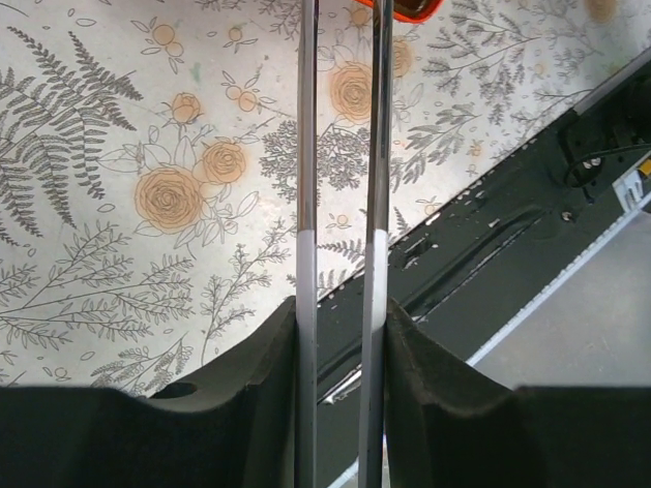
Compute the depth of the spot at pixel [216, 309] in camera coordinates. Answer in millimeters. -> Around 298 mm.
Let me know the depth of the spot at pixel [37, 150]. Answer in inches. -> Around 10.2 in.
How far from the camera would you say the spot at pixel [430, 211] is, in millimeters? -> Around 346 mm.
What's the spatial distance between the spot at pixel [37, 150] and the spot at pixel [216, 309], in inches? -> Around 5.4 in.
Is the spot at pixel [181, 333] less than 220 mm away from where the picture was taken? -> No.
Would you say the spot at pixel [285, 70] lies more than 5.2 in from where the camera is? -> Yes.
